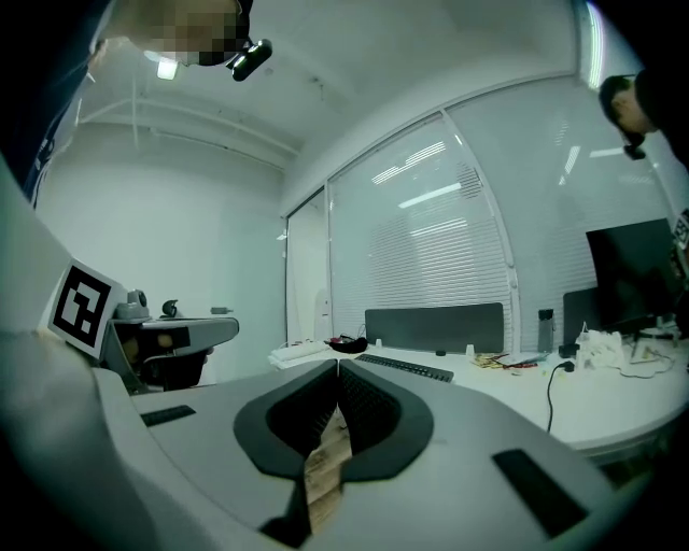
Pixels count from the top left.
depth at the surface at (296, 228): 7 ft
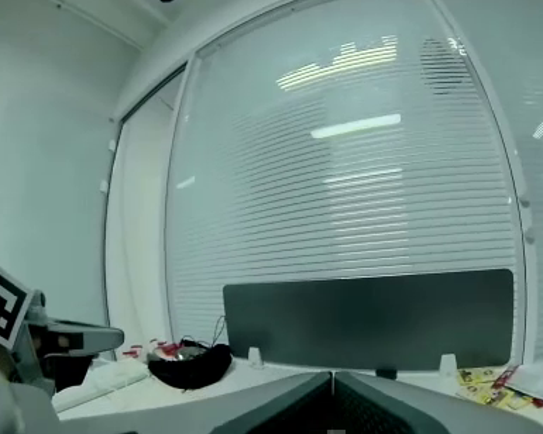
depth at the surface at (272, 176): 2 ft
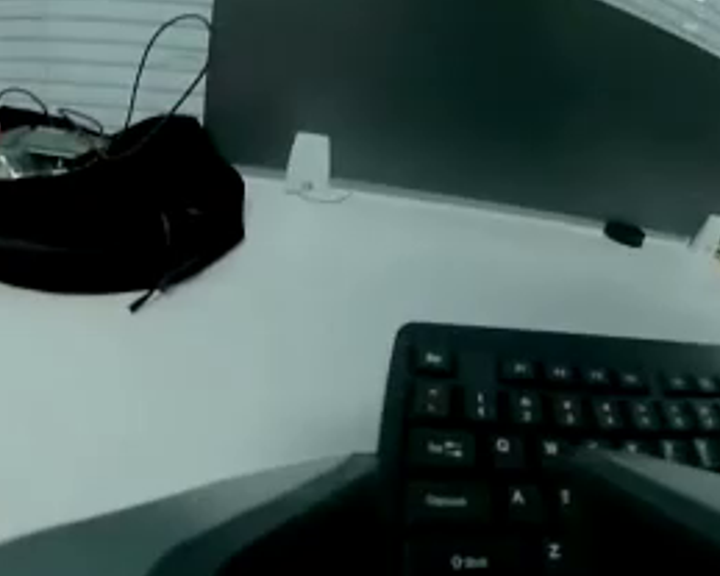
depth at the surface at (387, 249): 1 ft
